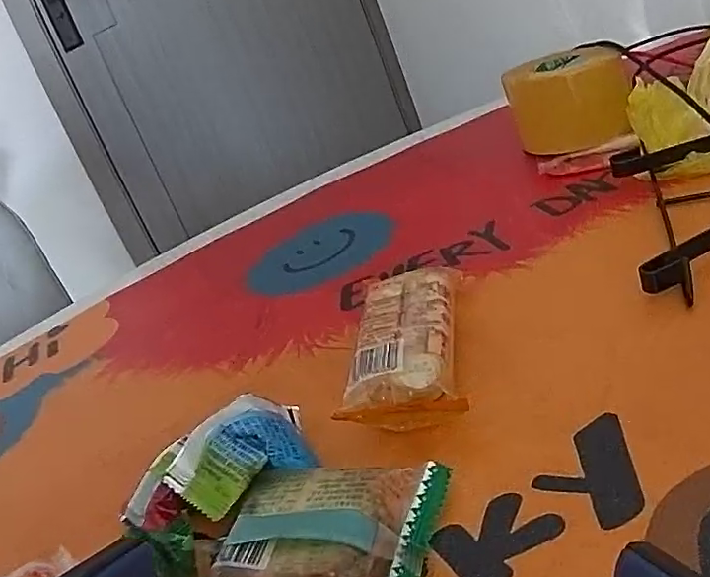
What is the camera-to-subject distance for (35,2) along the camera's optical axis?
1.591 metres

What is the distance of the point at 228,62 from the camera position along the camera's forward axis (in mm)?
1801

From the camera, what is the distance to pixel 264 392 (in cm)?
32.7

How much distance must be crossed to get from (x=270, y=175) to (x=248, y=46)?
34.8cm

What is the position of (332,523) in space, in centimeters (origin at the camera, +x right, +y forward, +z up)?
(-0.7, 20.7, -6.8)

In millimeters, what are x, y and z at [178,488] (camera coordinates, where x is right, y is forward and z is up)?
(-63, 252, -70)

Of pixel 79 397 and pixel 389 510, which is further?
pixel 79 397

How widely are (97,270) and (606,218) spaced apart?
1730mm

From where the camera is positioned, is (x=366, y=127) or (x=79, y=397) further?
(x=366, y=127)

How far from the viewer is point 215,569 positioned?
213 mm

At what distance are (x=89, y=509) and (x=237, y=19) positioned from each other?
5.486ft

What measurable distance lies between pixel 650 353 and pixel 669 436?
44 millimetres

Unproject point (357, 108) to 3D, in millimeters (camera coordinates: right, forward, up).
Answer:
(5, 1950, 484)

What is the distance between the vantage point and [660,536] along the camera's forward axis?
0.186 m

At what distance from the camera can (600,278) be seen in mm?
307

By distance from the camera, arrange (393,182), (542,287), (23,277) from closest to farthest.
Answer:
(542,287) → (393,182) → (23,277)

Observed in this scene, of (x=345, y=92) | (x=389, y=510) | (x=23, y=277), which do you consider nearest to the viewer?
(x=389, y=510)

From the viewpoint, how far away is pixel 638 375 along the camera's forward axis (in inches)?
9.71

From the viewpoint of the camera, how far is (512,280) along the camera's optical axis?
0.331 metres

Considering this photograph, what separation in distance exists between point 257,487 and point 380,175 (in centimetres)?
31.0

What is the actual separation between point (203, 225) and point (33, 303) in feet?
3.451

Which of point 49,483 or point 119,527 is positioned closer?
point 119,527

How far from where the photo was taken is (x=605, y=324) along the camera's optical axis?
0.915ft
